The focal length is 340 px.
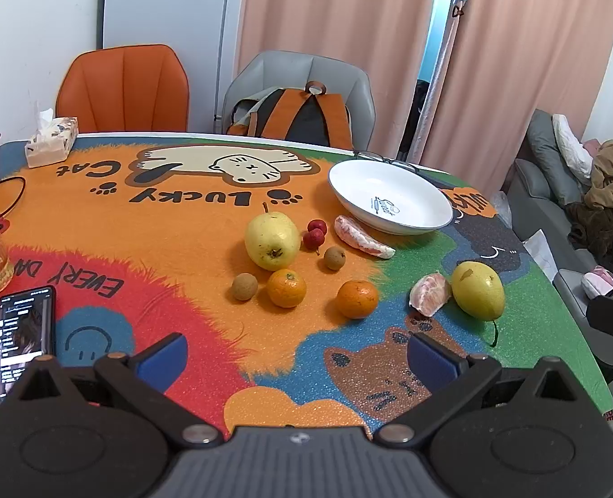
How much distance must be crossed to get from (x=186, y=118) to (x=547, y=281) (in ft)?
3.764

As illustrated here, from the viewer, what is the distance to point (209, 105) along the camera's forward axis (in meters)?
1.168

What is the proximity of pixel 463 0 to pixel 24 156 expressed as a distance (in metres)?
1.946

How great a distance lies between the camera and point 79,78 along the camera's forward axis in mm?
829

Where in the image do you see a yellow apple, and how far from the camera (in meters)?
(273,242), 0.340 meters

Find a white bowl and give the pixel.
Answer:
(390, 203)

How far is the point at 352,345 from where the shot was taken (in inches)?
12.47

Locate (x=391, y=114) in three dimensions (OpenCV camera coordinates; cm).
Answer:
(47.2, -74.4, 171.5)

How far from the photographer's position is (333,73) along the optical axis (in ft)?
3.202

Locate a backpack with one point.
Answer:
[297,113]

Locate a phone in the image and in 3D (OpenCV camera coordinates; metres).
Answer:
(25, 329), at (-0.269, 0.076, 0.230)

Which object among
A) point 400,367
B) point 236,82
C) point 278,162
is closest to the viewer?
point 400,367

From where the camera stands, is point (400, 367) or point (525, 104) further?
point (525, 104)

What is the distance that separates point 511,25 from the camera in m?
1.325

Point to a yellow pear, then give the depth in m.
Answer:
[479, 290], 0.345 m

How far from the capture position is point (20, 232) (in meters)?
0.342

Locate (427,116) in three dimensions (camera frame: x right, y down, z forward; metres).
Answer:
(0.688, -0.749, 1.707)

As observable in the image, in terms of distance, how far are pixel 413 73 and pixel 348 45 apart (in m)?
0.383

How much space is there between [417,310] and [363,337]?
0.241ft

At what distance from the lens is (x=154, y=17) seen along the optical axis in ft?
2.996

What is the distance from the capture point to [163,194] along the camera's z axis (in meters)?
0.468

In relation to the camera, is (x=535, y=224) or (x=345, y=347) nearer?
(x=345, y=347)
